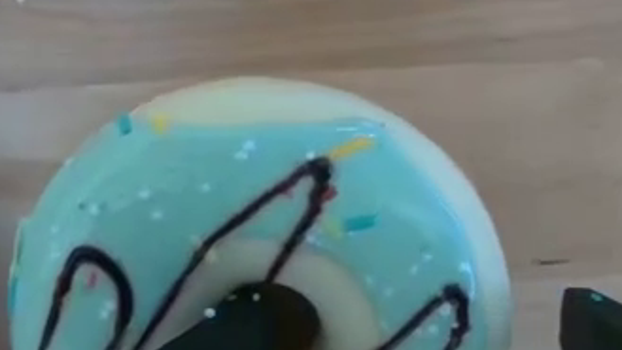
How should the TCP move, along its own three axes, to reach the pale green donut near (388, 250)?
Answer:
left by 0.6 centimeters, up by 1.8 centimeters and back by 1.3 centimeters
